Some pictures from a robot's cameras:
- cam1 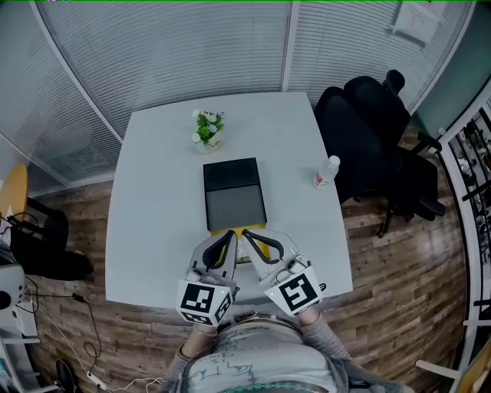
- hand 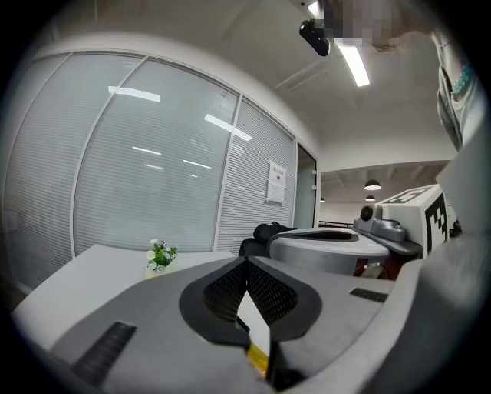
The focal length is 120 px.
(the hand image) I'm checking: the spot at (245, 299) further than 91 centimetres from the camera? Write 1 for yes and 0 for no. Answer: 0
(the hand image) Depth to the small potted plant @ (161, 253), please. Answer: 39.0 centimetres or so.
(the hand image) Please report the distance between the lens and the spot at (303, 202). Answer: The depth is 233.4 centimetres.
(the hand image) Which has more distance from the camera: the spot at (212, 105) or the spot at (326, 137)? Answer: Looks like the spot at (326, 137).
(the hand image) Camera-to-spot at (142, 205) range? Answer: About 63.5 centimetres.
